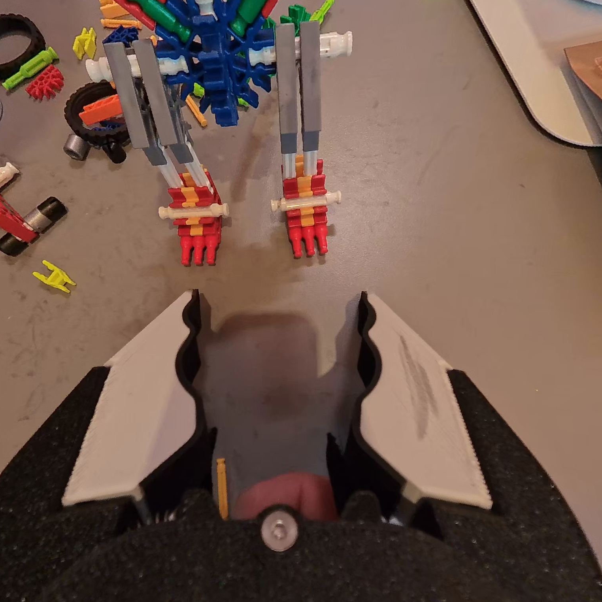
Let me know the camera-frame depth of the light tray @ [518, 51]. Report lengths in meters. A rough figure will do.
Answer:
0.19 meters
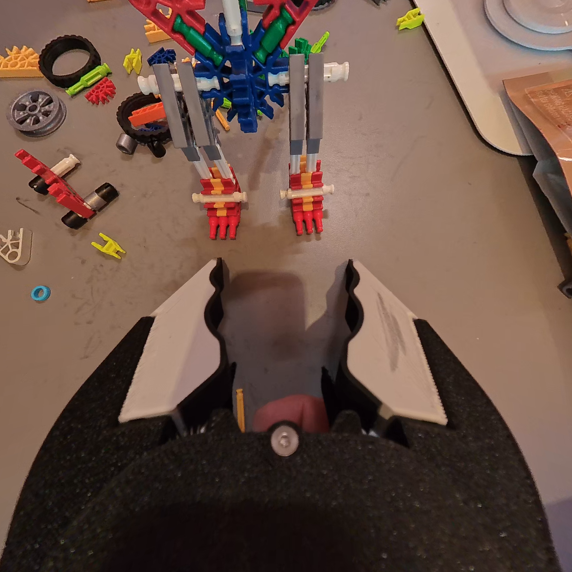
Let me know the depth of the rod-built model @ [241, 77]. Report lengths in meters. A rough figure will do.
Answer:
0.09 meters
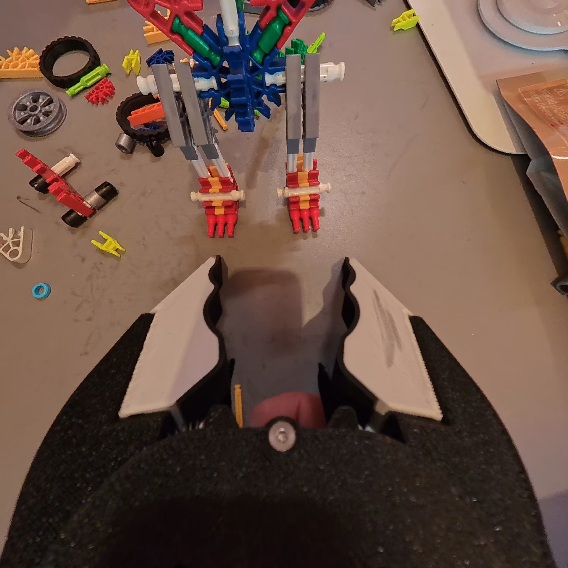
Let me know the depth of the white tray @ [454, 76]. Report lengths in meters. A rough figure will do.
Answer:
0.18 meters
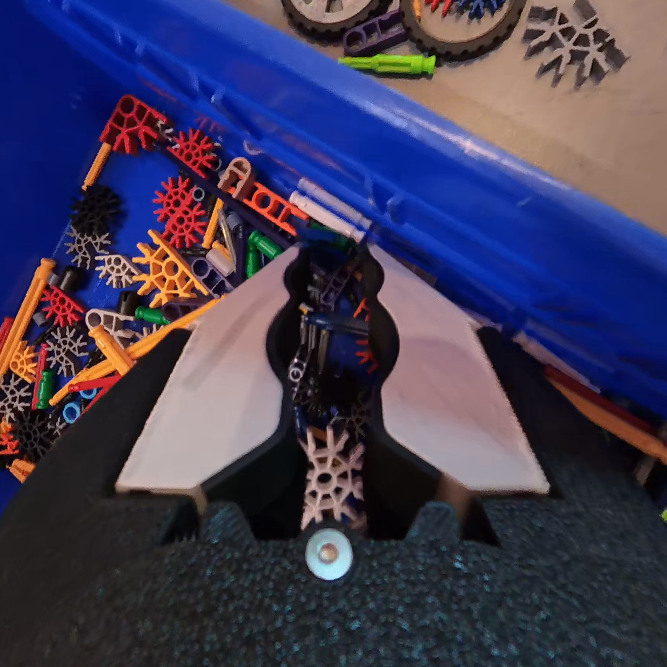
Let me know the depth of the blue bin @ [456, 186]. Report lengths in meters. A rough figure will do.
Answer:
0.06 meters
